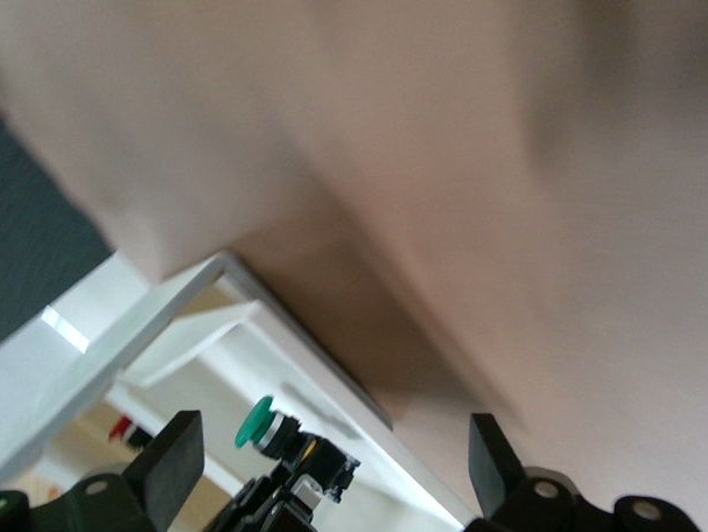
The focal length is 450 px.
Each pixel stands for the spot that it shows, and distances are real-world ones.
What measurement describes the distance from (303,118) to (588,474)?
31.2 cm

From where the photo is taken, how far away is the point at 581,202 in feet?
0.562

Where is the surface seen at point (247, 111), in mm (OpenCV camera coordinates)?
(-62, -90, 264)

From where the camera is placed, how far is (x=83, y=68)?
360mm

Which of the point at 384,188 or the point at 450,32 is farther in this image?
the point at 384,188

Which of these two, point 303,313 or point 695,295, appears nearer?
point 695,295

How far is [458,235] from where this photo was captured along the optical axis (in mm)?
228

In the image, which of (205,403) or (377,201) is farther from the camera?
(205,403)

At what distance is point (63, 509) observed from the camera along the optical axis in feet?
0.333

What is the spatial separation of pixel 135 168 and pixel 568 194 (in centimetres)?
41.2

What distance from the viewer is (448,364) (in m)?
0.335

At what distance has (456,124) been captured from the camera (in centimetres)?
18.2

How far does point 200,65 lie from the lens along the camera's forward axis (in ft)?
0.860

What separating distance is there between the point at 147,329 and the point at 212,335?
0.126m

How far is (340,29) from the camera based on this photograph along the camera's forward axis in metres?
0.184

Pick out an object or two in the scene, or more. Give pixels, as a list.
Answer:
- tray [210, 343]

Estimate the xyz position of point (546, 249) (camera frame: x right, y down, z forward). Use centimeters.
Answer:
(8.6, -0.8, 19.9)

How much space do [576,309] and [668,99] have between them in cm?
11.0
